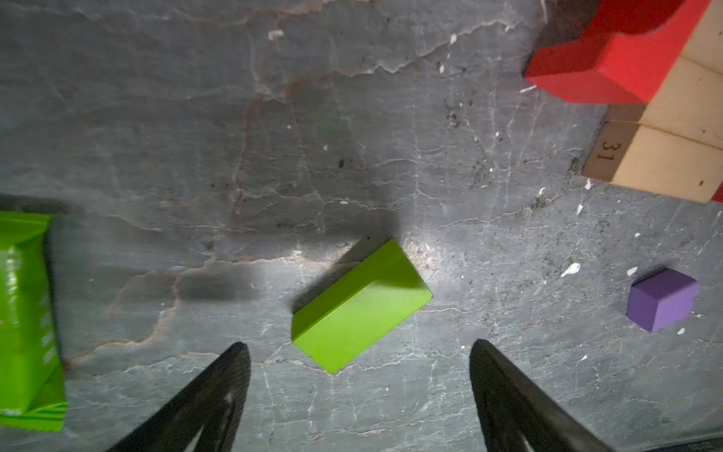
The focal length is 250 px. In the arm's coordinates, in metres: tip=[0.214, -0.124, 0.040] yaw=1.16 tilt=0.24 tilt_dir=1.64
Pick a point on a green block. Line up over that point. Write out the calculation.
Green block: at (360, 309)
Where the gripper would land: (349, 321)
Error right in the image ≈ 0.005 m
Error up in the image ≈ 0.006 m
Image right, in the arm's axes = (cos(yaw), sin(yaw)) = (cos(1.16), sin(1.16)) = (0.399, 0.917)
Image up, in the arm's axes = (-sin(yaw), cos(yaw)) = (-0.917, 0.399)
Move = error right · image right + error up · image up = 0.005 · (0.399, 0.917) + 0.006 · (-0.917, 0.399) = (-0.004, 0.007) m
Target = tip + move = (0.214, -0.124) + (-0.004, 0.007) = (0.210, -0.117) m
Length of the move = √((-0.004)² + 0.007²) = 0.008 m
Lined up to begin with (within 0.02 m)? 0.008 < 0.02, so yes
